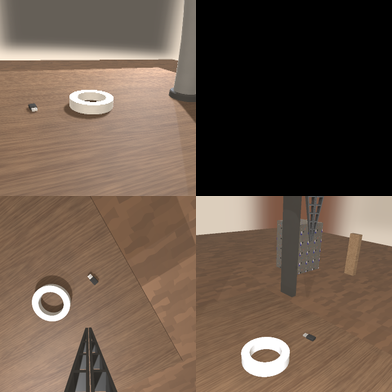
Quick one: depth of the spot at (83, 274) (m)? 0.398 metres
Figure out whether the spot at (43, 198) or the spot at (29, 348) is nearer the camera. The spot at (43, 198)
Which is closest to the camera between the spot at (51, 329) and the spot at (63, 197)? The spot at (63, 197)
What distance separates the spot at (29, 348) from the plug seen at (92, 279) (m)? 0.330 metres
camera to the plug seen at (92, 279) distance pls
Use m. 0.397 metres
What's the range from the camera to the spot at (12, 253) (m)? 0.361 metres
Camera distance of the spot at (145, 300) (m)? 0.441 metres
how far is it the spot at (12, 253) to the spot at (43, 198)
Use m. 0.170 metres
